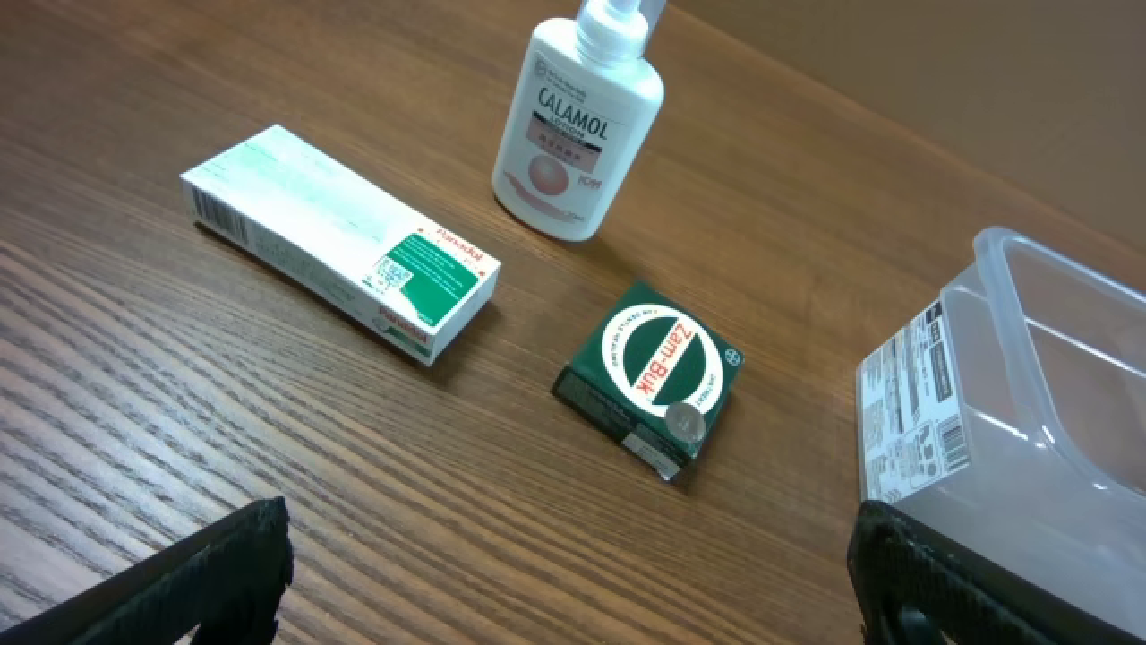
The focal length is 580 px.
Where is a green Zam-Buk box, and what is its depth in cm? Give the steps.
Pixel: (647, 378)
Opposite edges: (595, 333), (713, 423)
Apparent span = √((713 − 595)² + (423 − 333)²) = 148 px
True span ≈ 6.1 cm
Distance from the camera = focal length × true span / apparent span = 580 × 6.1 / 148 = 23.9 cm
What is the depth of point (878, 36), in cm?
51.5
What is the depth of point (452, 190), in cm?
30.4
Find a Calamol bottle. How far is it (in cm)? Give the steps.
Pixel: (591, 88)
Opposite edges: (517, 92), (648, 130)
Apparent span = √((648 − 517)² + (130 − 92)²) = 136 px
True span ≈ 6.1 cm
Distance from the camera = focal length × true span / apparent span = 580 × 6.1 / 136 = 26.0 cm
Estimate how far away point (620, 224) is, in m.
0.332
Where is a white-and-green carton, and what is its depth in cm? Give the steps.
Pixel: (273, 194)
Opposite edges: (215, 157), (471, 318)
Apparent span = √((471 − 215)² + (318 − 157)²) = 302 px
True span ≈ 12.2 cm
Distance from the camera = focal length × true span / apparent span = 580 × 12.2 / 302 = 23.4 cm
